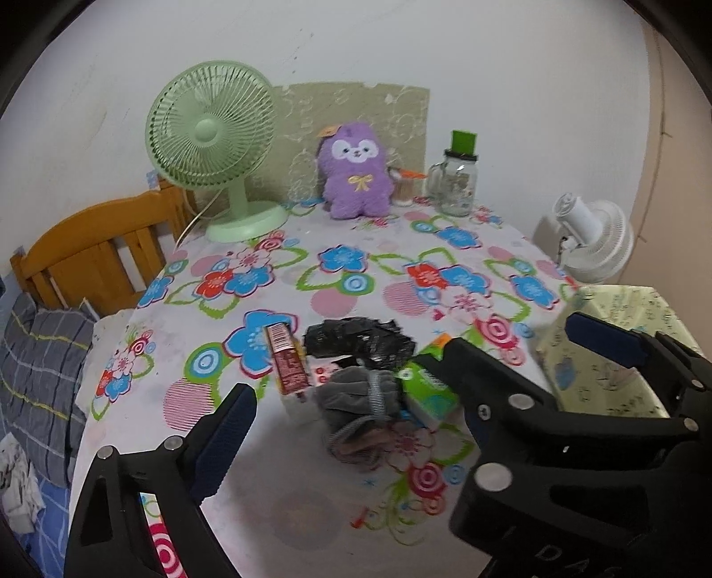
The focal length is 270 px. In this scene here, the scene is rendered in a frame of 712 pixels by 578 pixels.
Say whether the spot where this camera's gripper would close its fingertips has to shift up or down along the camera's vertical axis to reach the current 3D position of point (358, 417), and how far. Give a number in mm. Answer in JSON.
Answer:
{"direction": "down", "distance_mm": 35}

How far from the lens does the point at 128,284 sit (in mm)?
603

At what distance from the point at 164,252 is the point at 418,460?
744mm

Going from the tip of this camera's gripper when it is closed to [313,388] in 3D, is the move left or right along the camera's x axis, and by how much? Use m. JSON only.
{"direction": "left", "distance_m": 0.030}

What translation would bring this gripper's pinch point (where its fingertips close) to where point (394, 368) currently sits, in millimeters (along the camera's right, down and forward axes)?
(30, 13, 91)

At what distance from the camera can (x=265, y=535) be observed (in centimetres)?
13.2

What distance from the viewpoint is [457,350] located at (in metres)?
0.096

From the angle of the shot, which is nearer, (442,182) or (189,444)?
(189,444)

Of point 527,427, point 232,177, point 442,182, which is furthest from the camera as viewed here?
point 442,182

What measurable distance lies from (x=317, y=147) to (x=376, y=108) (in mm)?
162

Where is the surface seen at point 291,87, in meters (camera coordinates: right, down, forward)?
(-0.141, -0.469, 0.419)

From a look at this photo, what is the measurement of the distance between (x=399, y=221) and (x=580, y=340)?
0.427 metres

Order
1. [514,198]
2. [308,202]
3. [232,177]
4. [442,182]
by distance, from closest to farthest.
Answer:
[232,177] → [442,182] → [308,202] → [514,198]

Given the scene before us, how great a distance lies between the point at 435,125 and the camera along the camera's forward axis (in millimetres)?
519

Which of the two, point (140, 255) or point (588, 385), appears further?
point (140, 255)

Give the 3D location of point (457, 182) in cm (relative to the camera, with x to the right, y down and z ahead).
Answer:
(20.0, -26.0, 48.8)

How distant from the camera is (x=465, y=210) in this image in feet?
1.713

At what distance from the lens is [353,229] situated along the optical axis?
46.8 cm

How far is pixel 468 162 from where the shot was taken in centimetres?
45.7

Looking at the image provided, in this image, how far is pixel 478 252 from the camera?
1.367 ft

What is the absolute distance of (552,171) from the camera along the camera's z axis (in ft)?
2.007

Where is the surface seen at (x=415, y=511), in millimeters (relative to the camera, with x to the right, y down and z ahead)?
(39, 139, 150)

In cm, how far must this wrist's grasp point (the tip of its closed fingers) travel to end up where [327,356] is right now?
12.4

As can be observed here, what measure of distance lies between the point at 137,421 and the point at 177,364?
0.079m

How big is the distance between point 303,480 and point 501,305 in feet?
0.963

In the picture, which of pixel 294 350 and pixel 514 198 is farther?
pixel 514 198

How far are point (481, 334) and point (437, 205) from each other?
37.5 cm
